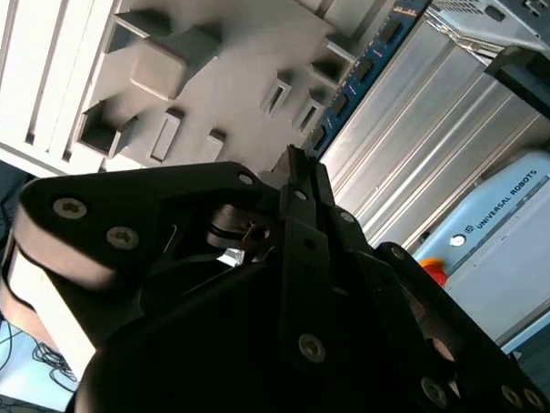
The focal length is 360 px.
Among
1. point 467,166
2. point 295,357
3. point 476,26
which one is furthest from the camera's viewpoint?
point 467,166

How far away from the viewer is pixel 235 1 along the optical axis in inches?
11.97

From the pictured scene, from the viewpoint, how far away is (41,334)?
0.09 m

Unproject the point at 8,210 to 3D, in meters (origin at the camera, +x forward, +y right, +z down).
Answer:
(1.358, -1.012, 0.015)

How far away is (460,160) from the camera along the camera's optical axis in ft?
1.25

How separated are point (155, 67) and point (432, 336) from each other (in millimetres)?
190

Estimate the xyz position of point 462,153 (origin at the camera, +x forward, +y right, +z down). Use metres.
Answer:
(0.378, 0.199, -0.056)

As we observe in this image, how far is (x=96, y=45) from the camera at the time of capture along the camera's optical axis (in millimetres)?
328

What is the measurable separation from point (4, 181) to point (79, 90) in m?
1.25

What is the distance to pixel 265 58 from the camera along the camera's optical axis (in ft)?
1.08

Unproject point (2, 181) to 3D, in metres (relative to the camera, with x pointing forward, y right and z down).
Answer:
(1.312, -1.003, -0.092)

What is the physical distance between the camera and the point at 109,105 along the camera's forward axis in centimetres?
35.3

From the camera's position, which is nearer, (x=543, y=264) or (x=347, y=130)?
(x=347, y=130)

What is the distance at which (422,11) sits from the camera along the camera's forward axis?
0.432 ft

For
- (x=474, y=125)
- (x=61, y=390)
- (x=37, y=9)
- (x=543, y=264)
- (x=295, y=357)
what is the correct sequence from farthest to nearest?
(x=61, y=390) > (x=543, y=264) > (x=474, y=125) > (x=37, y=9) > (x=295, y=357)

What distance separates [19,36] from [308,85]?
0.27 meters

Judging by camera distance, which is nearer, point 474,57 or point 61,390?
point 474,57

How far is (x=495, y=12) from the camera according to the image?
0.566 ft

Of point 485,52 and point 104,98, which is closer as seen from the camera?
point 485,52

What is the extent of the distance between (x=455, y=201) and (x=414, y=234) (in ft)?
0.20

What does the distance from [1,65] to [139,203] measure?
36.8cm

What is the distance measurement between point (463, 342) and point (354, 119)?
0.963 feet

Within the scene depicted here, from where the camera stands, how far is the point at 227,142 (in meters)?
0.37
